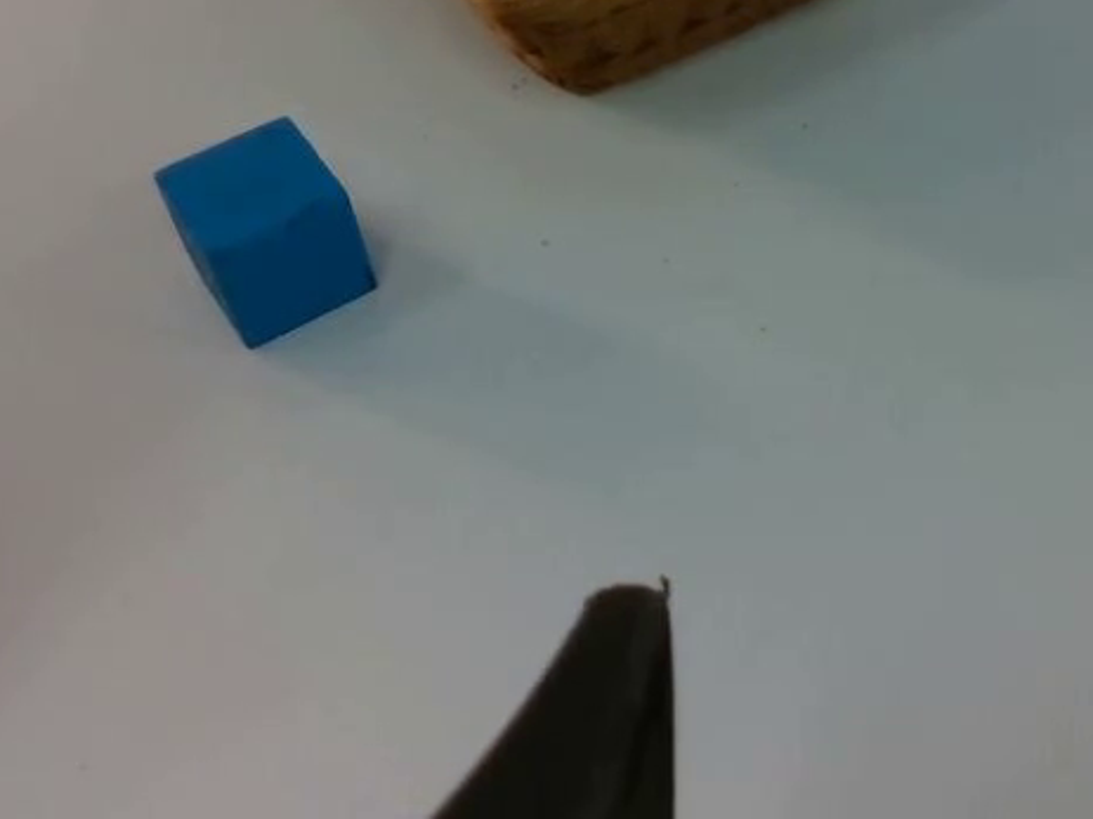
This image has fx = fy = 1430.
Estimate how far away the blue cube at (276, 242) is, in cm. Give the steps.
Physical size ≈ 6.9 cm
Edges: (225, 139), (315, 318)
Size in the image = √((315 − 225)² + (318 − 139)²) = 200 px
Depth = focal length × physical size / size in the image = 1430 × 6.9 / 200 = 49.3 cm
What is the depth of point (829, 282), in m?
0.516
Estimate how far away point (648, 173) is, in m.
0.555
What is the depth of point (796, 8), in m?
0.618
